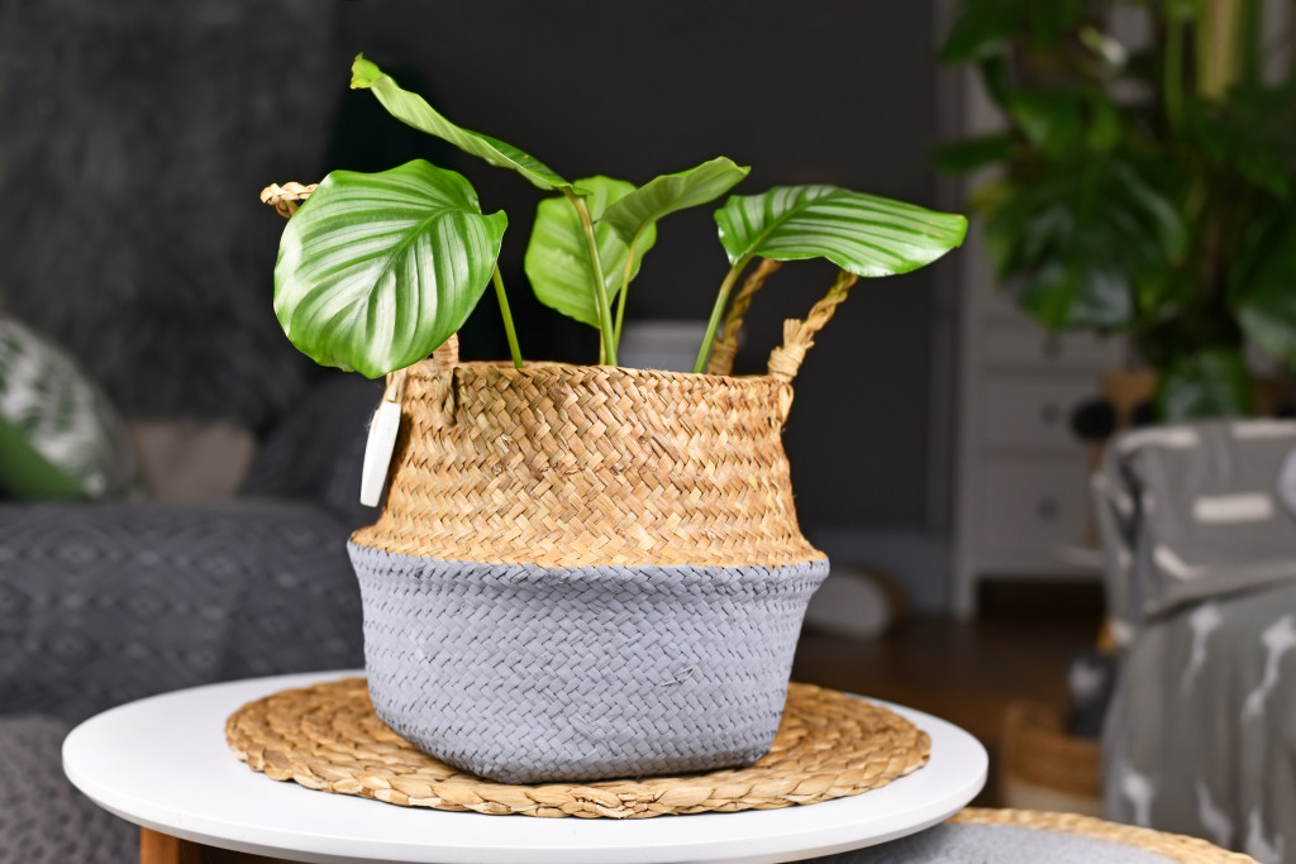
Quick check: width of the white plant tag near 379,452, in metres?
0.014
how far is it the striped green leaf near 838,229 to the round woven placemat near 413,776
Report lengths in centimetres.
36.5
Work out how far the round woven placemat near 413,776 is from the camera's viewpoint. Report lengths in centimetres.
97.3
